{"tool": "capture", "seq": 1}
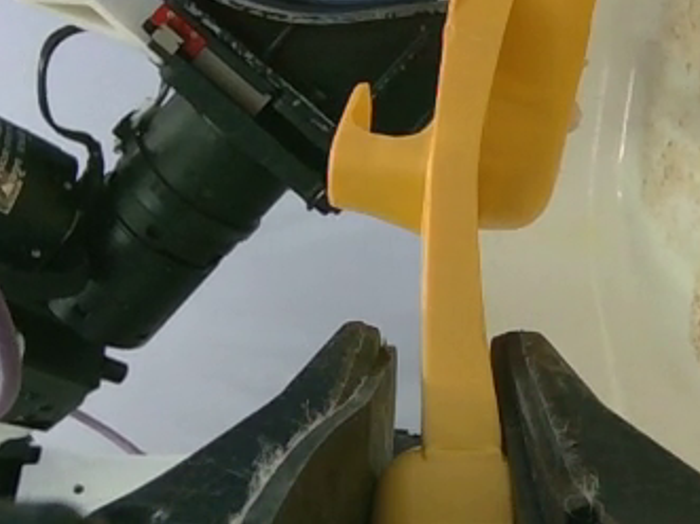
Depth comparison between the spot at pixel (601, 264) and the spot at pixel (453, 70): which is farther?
spot at pixel (601, 264)
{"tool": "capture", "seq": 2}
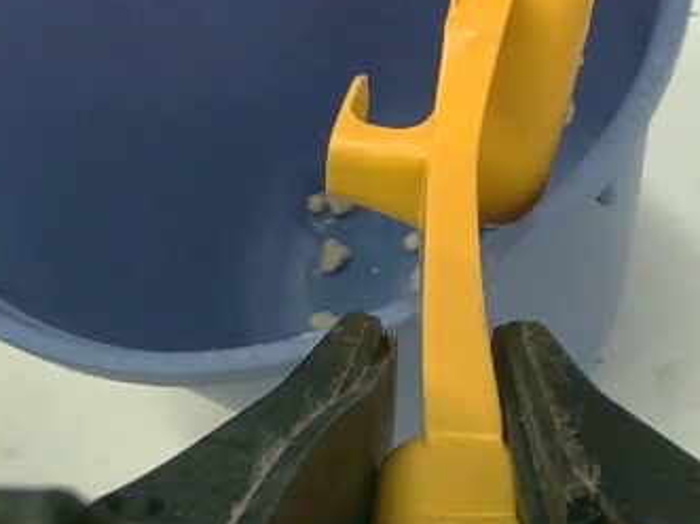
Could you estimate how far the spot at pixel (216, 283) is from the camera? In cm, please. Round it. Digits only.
44
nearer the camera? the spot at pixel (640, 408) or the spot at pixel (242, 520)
spot at pixel (242, 520)
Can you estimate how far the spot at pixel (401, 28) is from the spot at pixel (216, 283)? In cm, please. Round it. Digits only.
15
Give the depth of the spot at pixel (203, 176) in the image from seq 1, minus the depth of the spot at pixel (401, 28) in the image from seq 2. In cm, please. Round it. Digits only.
-9
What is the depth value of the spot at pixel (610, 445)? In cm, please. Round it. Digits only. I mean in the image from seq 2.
9
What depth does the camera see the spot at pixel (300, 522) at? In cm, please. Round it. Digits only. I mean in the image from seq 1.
7
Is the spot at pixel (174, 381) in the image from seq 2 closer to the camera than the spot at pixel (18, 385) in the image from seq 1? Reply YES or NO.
YES
